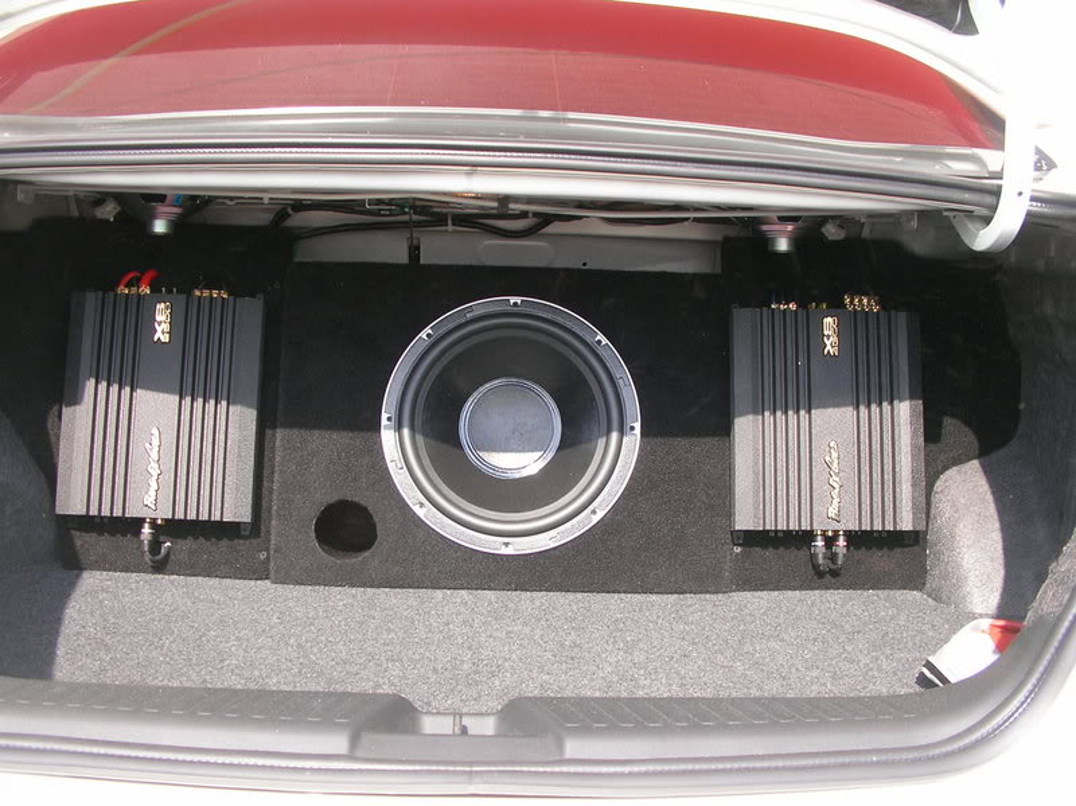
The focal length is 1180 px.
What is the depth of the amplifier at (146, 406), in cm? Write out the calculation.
Opposite edges: (159, 293), (159, 521)
Actual size ≈ 27.3 cm
Size in the image = 521 − 293 = 228 px
Depth = focal length × actual size ÷ size in the image = 1180 × 27.3 ÷ 228 = 141.3 cm
